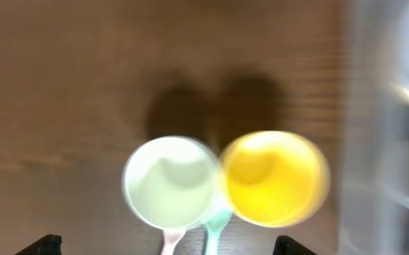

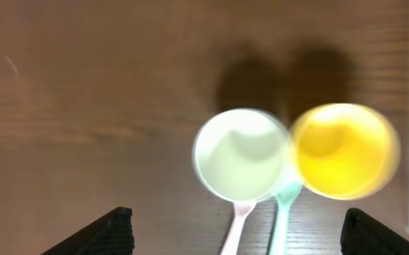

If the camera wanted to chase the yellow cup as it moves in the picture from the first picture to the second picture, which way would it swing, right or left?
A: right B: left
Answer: A: right
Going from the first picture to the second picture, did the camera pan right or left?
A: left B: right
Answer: A: left
